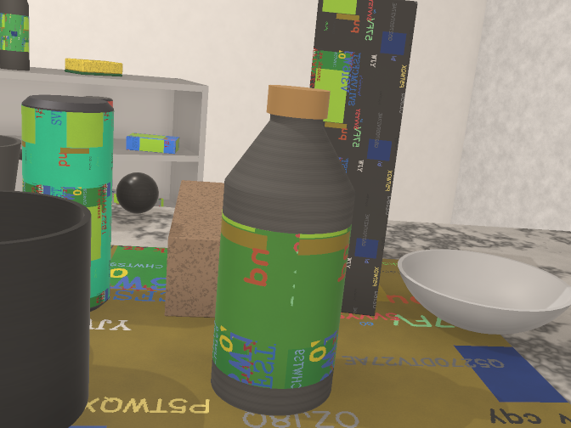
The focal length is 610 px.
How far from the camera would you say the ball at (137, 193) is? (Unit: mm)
It's roughly 617 mm from the lens.

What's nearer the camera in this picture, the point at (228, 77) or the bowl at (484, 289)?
That's the bowl at (484, 289).

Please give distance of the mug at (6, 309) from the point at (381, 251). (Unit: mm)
About 251 mm, straight-line.

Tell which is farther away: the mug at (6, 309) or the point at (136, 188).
The point at (136, 188), I'd say.

